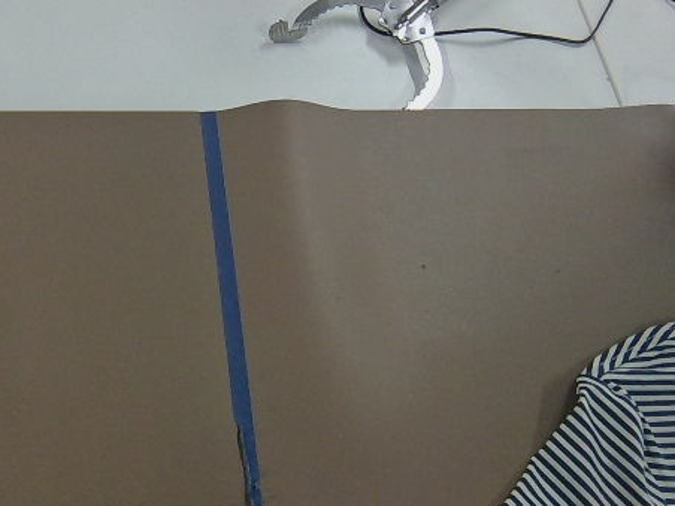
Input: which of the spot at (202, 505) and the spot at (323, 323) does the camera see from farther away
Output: the spot at (323, 323)
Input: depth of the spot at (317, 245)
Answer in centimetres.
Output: 41.7 cm
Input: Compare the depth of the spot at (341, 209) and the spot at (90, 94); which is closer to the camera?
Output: the spot at (341, 209)
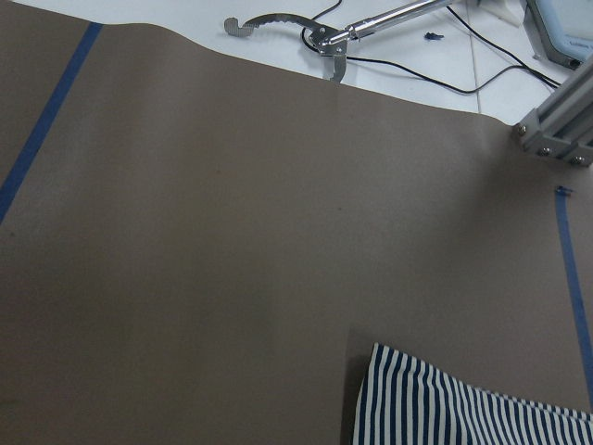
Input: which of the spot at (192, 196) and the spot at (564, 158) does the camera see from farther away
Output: the spot at (564, 158)
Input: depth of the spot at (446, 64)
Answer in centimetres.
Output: 58.0 cm
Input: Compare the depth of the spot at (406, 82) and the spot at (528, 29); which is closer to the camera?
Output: the spot at (406, 82)
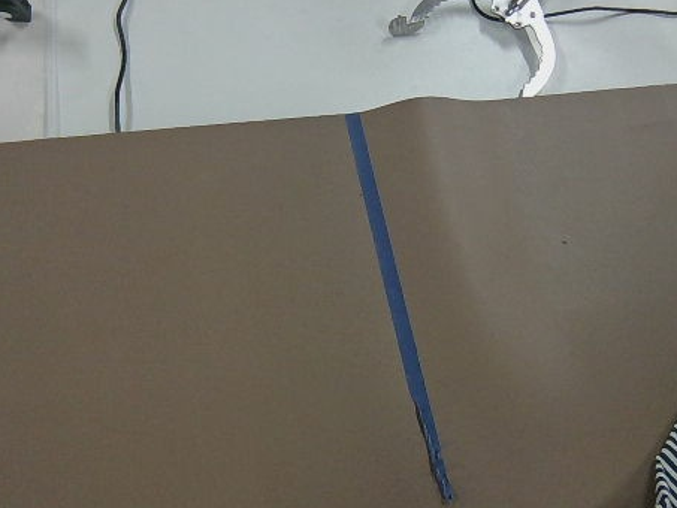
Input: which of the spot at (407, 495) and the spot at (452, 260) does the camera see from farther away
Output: the spot at (452, 260)
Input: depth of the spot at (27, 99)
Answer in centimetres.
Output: 57.3 cm
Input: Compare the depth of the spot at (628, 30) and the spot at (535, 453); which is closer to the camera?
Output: the spot at (535, 453)
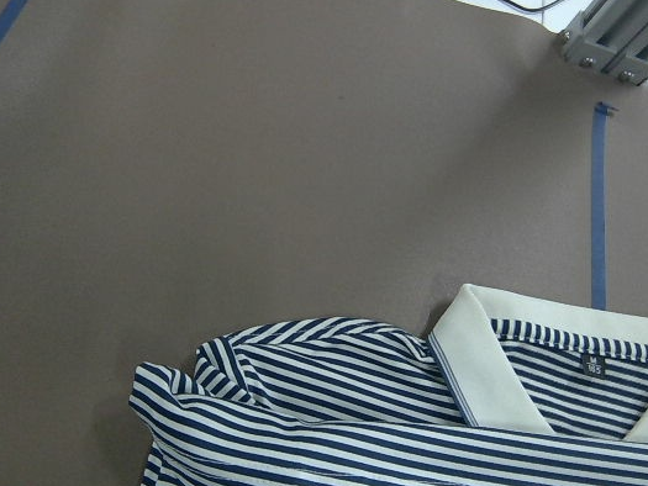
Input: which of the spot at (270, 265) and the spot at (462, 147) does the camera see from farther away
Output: the spot at (462, 147)
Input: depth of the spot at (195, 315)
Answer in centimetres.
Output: 30.0 cm
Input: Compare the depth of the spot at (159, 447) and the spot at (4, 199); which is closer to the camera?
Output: the spot at (159, 447)
